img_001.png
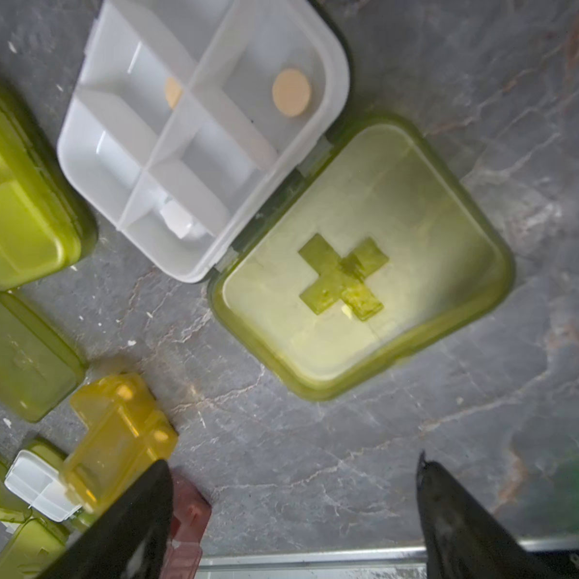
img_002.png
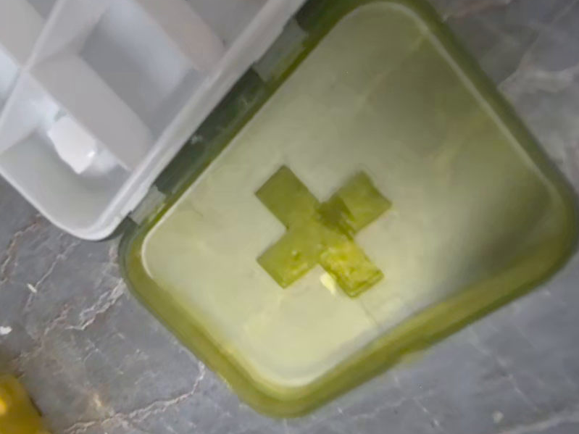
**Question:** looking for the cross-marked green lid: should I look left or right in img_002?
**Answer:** Right

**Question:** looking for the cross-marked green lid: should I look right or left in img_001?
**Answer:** Right

